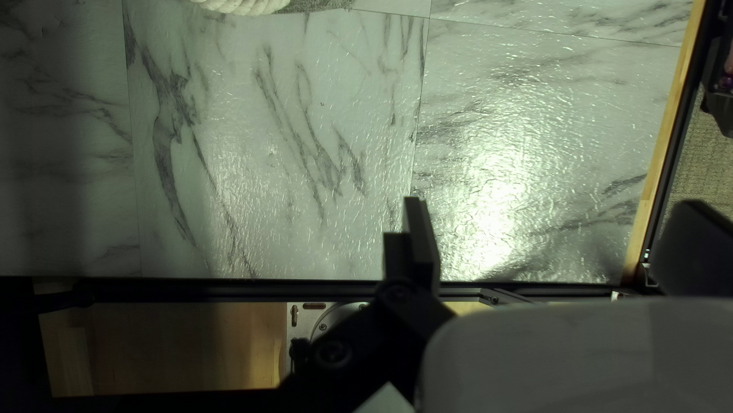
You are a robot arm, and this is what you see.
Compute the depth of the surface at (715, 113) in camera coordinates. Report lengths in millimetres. Close to 513 millimetres.
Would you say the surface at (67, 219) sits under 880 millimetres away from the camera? Yes.
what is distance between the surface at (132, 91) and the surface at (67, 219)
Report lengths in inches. Looks like 6.4 inches.
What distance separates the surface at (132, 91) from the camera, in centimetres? Approximately 42.5 centimetres.
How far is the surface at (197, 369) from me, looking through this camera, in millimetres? Estimated at 527 millimetres.
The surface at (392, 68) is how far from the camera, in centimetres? It's roughly 45.4 centimetres from the lens.
